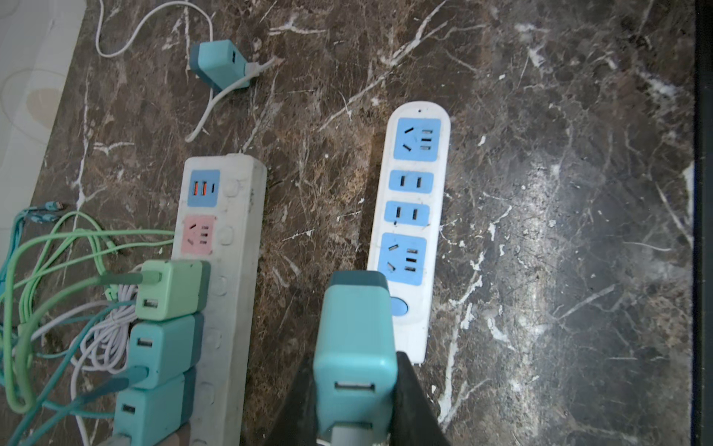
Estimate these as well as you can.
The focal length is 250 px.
Measured from the camera's view, what's the offset of the teal plug near (355, 366) from the white power strip near (412, 181) in left/right, up/down and forward/back? I need it in inches. -> left by 1.8, then down by 2.7, then back by 4.9
Check this for me: is the teal plug near (355, 366) wider than 1.7 inches? -> No.
